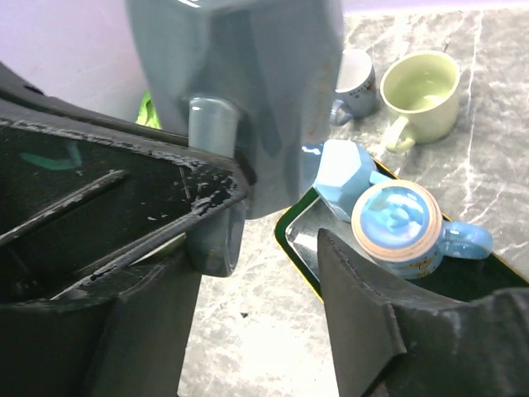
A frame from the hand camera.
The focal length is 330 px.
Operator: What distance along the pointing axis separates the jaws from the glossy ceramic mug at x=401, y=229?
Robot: 9.2 centimeters.
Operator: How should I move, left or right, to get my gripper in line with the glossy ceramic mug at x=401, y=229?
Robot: Right.
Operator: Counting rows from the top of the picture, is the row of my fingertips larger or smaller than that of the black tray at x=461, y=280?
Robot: Smaller.
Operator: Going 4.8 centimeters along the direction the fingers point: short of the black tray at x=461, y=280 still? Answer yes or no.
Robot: Yes.
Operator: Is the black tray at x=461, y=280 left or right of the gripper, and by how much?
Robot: Right by 22.2 centimeters.
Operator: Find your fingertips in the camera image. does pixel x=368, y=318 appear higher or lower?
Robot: Lower.
